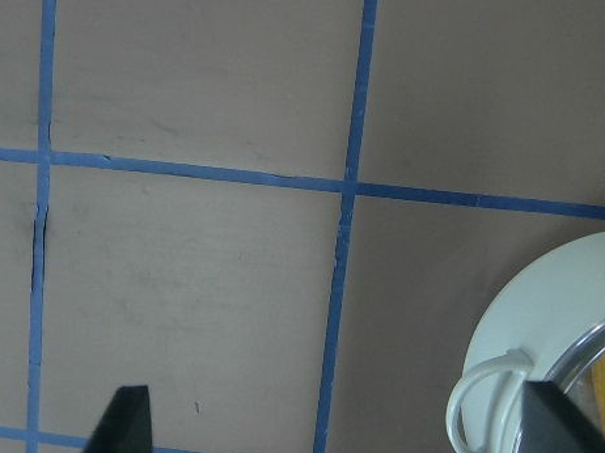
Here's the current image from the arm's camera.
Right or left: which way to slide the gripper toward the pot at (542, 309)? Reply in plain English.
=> Right, that's it.
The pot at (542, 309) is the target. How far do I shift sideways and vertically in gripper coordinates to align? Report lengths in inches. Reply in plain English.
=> Move the gripper 5.9 inches right and 1.8 inches down.
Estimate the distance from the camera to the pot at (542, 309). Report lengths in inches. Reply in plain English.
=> It's roughly 14.8 inches from the lens.
